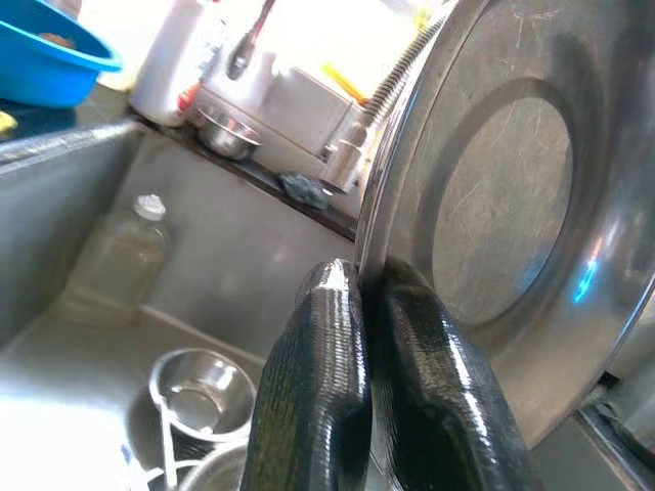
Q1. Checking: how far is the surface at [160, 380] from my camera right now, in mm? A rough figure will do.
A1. Somewhere near 423 mm.

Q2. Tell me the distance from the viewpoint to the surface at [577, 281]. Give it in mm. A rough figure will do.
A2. It's 197 mm away.

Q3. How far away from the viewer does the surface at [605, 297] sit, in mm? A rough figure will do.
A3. Roughly 194 mm from the viewpoint.

